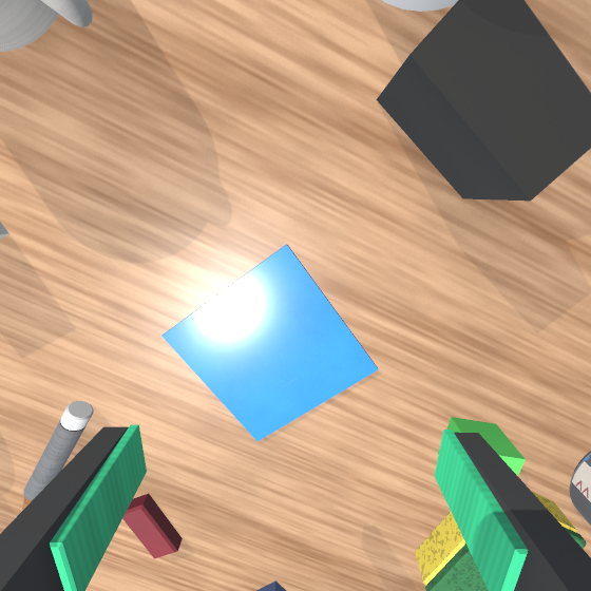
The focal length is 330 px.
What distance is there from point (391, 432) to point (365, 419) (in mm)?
19

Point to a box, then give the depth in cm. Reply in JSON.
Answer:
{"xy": [492, 101], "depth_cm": 10.7}

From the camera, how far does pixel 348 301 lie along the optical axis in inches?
7.32

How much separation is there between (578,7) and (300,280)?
0.172 m

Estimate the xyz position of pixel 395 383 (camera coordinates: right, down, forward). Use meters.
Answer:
(0.061, 0.054, 0.201)

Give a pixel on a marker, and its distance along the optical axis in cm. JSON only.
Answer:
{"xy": [58, 449], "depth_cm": 20.5}

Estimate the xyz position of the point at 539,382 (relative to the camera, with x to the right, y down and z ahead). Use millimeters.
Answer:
(147, 52, 197)

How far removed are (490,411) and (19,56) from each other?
0.317 metres

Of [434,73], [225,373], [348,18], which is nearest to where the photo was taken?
[434,73]

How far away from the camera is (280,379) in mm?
199

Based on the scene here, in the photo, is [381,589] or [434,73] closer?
[434,73]

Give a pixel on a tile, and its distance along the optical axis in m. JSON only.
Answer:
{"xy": [271, 345], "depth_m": 0.192}

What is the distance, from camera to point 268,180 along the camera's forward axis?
168 mm

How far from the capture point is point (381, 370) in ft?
0.651

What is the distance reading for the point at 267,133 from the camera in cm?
16.2

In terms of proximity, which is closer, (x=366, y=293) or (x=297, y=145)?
(x=297, y=145)

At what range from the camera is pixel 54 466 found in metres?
0.211

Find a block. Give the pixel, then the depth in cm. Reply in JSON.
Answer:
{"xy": [152, 527], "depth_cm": 22.6}

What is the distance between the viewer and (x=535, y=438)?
20.9 cm

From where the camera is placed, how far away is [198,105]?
6.25 inches

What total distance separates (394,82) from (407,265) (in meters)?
0.087
